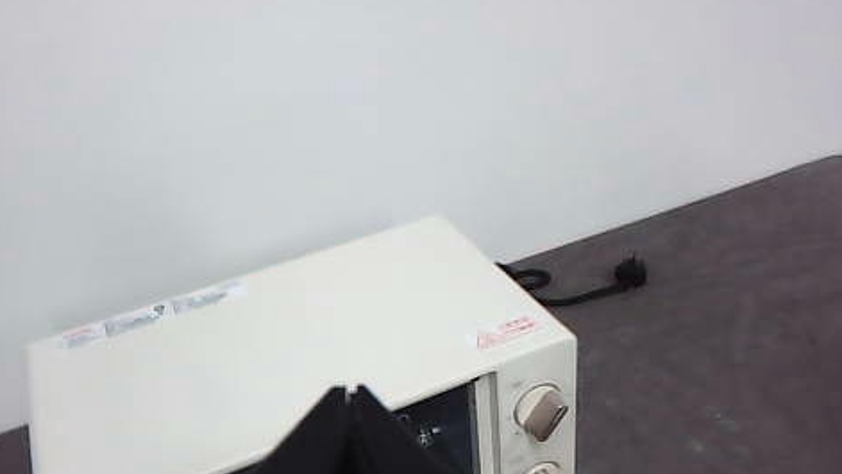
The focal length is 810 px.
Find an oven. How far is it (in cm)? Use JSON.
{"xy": [301, 376], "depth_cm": 54.6}
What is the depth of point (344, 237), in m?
0.904
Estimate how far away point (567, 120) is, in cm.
93.5
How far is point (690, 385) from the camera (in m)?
0.782
